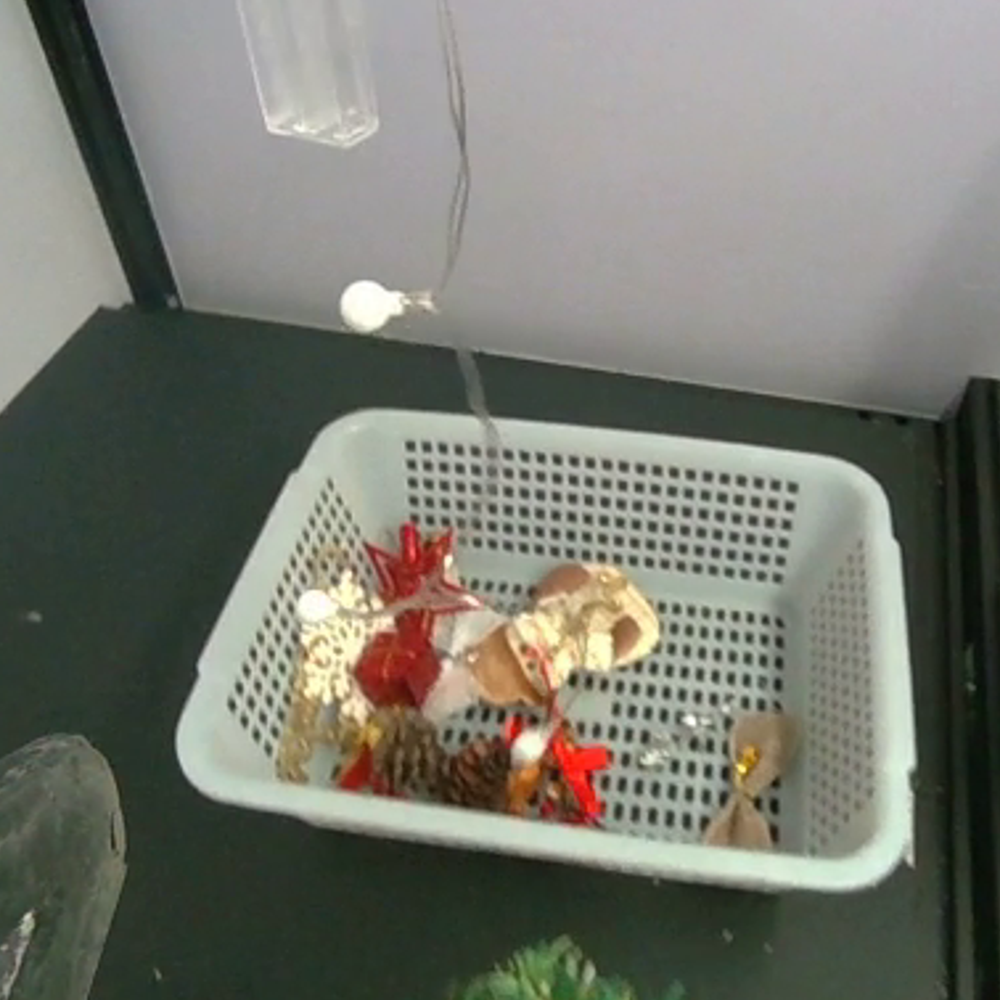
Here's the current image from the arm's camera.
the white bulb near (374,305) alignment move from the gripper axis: left: 0.072 m; down: 0.029 m
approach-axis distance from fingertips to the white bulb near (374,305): 0.230 m
